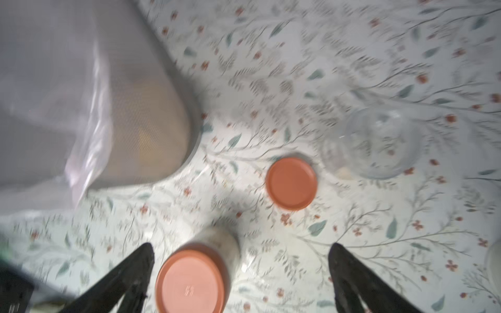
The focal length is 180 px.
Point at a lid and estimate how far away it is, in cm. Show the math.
Location: (291, 177)
Opposite edges: (266, 184), (317, 184)
Span in the image = 317 - 266 = 51 px
Real span: about 8.1 cm
Distance = focal length * real span / span in the image = 180 * 8.1 / 51 = 28.6 cm
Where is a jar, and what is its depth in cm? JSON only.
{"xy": [197, 272], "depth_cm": 19.0}
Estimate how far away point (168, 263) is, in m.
0.195
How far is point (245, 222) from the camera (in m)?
0.301
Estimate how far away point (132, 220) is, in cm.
32.7
